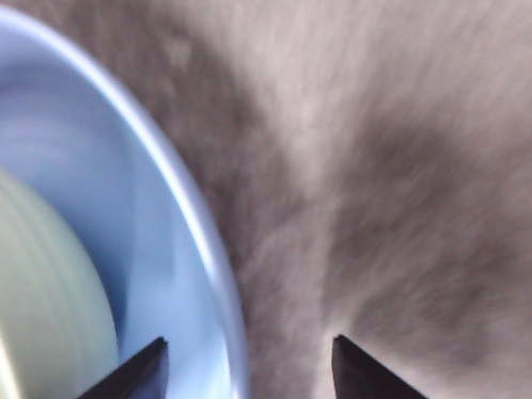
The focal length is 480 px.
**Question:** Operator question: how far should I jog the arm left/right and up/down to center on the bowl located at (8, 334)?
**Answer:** left: 2.0 inches, up: 0.7 inches

